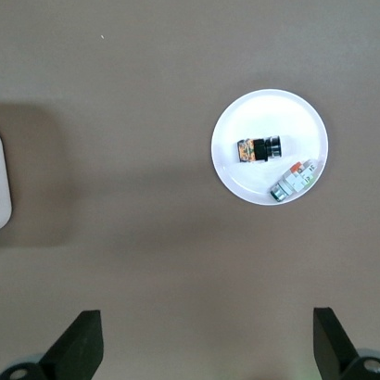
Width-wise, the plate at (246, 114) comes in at 18.5 cm.
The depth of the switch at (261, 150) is 56.1 cm.
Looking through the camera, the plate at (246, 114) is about 57.1 cm away.
